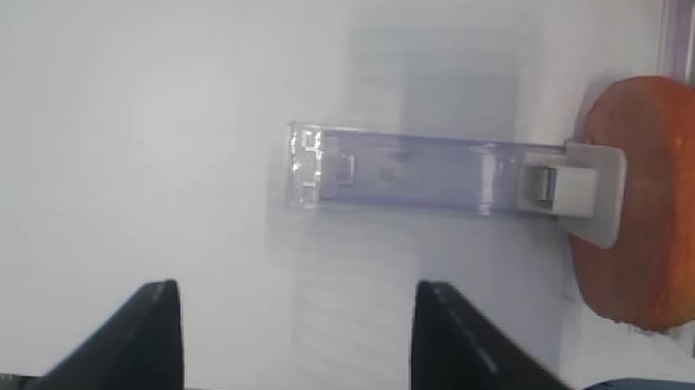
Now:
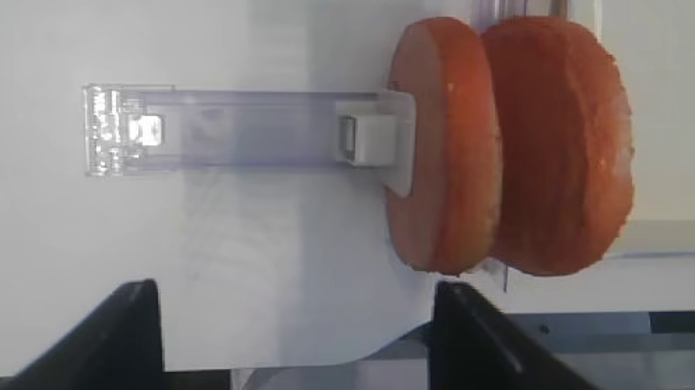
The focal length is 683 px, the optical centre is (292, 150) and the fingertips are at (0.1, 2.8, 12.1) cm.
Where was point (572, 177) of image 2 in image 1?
out of view
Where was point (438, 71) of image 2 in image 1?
[661, 127]
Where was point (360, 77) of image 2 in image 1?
[545, 131]
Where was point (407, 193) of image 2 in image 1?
[611, 244]
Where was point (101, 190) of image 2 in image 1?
[295, 220]
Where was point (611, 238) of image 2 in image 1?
out of view
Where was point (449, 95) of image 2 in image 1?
[677, 150]
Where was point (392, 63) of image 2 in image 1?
[583, 120]
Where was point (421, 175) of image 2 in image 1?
[631, 227]
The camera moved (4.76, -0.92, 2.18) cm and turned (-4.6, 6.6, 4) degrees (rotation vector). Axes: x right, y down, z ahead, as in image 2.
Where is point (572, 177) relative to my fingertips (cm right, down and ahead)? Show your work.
Same point in image 1: out of view, so can't triangulate
Depth by eye ≈ 22.0 cm
Right of the camera = (x - centre x) * depth / focal length = (572 - 292) * 22.0 / 683 = 9.0 cm
Down from the camera = (y - centre y) * depth / focal length = (177 - 150) * 22.0 / 683 = 0.9 cm
From the fingertips = (right, down, depth) - fingertips = (9.0, 0.9, 22.0) - (0.1, 2.8, 12.1) = (8.9, -1.9, 9.9) cm
If I closed now, would that point be between the fingertips? no
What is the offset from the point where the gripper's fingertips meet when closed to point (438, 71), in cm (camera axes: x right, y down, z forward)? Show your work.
Same point in image 1: (661, 127)
Lens distortion: small
Without the rotation = (661, 127) rotated by (4.6, -6.6, -4) degrees = (563, 53)
Disparity in x = 563 - 438 = 125 px
Pixels from centre = 563 - 292 = 271 px
Depth = (focal length * move right - pixels from centre * move ahead) / disparity = (683 * 4.76 - 271 * 2.18) / 125 = (3251.08 - 590.78) / 125 = 2660.3 / 125 = 21.3 cm
Right of the camera = (x - centre x) * depth / focal length = (438 - 292) * 21.3 / 683 = 4.6 cm
Down from the camera = (y - centre y) * depth / focal length = (71 - 150) * 21.3 / 683 = -2.5 cm
From the fingertips = (right, down, depth) - fingertips = (4.6, -2.5, 21.3) - (0.1, 2.8, 12.1) = (4.5, -5.3, 9.2) cm
If I closed now, would that point be between the fingertips? no
